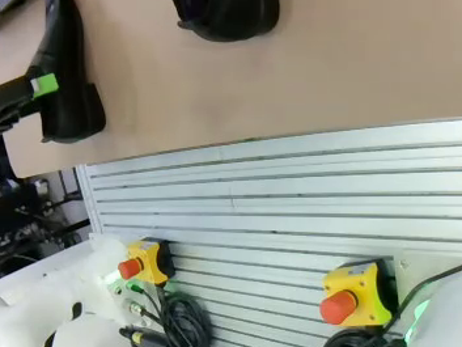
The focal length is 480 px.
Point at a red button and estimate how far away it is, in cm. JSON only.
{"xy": [335, 308], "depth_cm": 59.6}
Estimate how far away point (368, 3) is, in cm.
38.4
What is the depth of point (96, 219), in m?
1.113
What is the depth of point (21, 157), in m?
0.955
